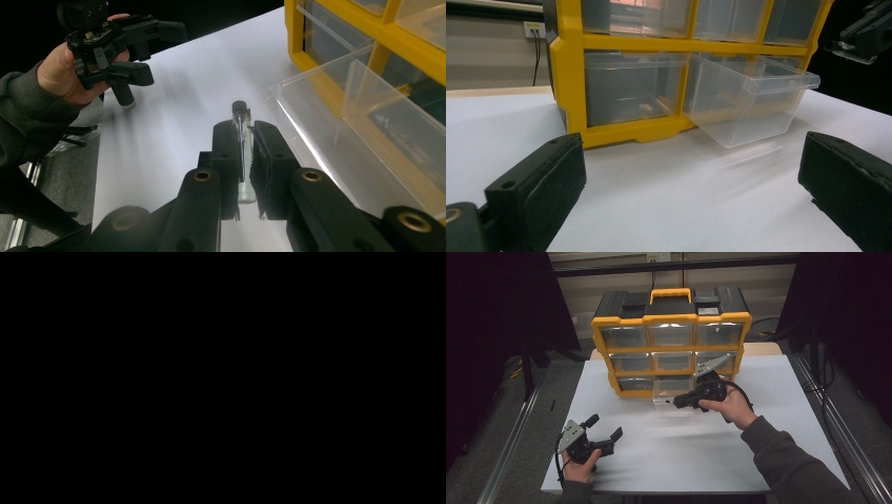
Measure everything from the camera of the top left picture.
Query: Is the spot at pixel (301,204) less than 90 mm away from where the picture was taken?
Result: yep
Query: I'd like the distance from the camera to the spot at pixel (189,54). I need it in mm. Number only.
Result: 414
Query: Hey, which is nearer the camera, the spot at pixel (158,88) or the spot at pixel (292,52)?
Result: spot at pixel (292,52)
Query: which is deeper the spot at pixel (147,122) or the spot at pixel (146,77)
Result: spot at pixel (147,122)
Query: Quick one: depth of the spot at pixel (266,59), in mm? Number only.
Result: 358
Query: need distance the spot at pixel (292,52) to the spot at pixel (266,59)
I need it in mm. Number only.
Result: 50
